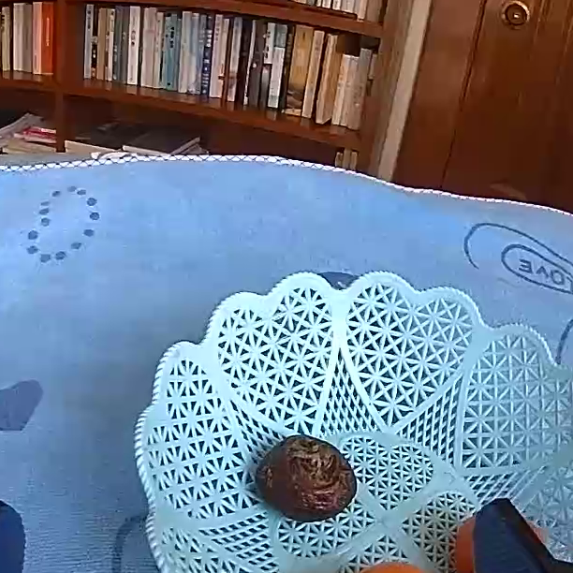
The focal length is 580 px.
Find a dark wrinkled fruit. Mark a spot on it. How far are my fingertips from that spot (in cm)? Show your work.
Where the fingertips would meet: pixel (242, 499), depth ≈ 13.1 cm
Dark wrinkled fruit: pixel (303, 476), depth ≈ 22.8 cm
Forward = object depth − fingertip depth = 22.8 − 13.1 = 9.7 cm
Right of the fingertips ≈ 2.5 cm
Down from the fingertips ≈ 1.6 cm
Distance = √(forward² + right² + down²) = √(9.7² + 2.5² + 1.6²) = 10.1 cm
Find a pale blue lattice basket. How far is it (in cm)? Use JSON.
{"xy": [448, 412], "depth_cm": 28.0}
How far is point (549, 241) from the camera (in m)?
0.456
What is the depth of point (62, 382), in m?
0.283
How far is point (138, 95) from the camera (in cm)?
132.3
